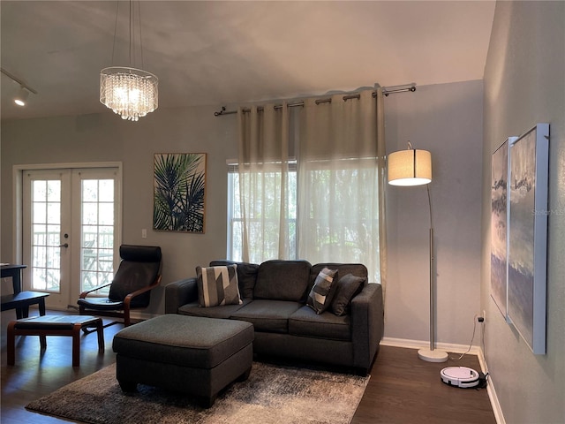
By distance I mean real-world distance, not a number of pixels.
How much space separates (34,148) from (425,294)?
5375 mm

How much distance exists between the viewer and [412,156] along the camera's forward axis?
323 centimetres

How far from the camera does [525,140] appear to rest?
1.67 meters

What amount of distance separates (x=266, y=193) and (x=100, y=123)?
2.56 m

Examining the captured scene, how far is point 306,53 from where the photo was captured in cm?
358

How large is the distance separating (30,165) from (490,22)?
5730mm

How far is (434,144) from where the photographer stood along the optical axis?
3.79 m

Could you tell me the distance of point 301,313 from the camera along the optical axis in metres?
3.37

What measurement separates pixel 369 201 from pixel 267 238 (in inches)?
45.3

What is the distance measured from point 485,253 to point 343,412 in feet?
5.78

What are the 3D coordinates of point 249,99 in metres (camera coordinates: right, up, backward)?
(-0.37, 1.27, -4.45)

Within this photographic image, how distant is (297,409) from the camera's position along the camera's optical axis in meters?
2.58

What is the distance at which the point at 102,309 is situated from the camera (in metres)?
4.14

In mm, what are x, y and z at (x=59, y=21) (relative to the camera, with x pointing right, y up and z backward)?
(-2001, 1708, -3541)

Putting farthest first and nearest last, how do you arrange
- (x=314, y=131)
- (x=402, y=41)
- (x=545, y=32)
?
1. (x=314, y=131)
2. (x=402, y=41)
3. (x=545, y=32)

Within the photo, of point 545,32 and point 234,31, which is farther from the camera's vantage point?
point 234,31

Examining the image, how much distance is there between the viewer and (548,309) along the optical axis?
1427mm

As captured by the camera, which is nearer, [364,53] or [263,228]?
[364,53]

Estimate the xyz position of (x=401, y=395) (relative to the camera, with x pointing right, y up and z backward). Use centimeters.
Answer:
(84, -130, -281)

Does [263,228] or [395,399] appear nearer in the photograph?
[395,399]

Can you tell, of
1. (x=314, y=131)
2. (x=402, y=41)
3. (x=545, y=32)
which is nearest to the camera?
(x=545, y=32)

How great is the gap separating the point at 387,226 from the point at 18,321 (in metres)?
3.43

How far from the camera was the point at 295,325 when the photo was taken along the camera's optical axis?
3.26 meters
